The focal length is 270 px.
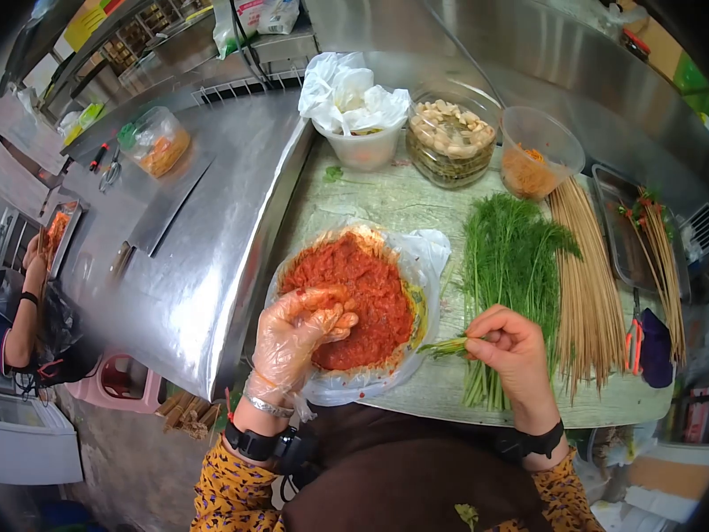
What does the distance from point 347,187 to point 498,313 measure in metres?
0.360

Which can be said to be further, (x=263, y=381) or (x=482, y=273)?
(x=482, y=273)

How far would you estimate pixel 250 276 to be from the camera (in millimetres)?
357

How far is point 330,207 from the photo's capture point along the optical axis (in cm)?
49.2

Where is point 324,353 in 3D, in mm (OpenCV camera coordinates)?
(-38, 114, 341)

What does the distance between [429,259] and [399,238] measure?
57mm

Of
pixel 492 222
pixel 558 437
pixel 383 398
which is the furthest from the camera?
pixel 492 222

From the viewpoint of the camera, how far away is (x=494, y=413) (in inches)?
12.96

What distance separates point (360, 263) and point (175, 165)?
46.5 cm

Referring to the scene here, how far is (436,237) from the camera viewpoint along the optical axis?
0.422 meters

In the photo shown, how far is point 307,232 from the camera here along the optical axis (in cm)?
47.9

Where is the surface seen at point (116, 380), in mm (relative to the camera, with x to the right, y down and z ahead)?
(-1230, 572, 906)

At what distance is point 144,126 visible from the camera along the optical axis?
0.434m

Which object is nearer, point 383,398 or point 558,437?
point 558,437

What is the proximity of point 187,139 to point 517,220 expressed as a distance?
2.202 ft

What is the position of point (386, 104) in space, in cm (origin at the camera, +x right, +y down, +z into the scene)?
(5.6, -27.5, 40.6)

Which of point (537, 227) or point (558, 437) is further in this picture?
point (537, 227)

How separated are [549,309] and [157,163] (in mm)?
789

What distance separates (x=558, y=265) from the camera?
392mm

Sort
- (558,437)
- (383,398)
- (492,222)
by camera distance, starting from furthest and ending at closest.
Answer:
(492,222) > (383,398) > (558,437)

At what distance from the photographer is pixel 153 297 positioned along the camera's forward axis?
340mm

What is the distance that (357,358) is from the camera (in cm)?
32.8

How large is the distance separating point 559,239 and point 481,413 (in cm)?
33.2
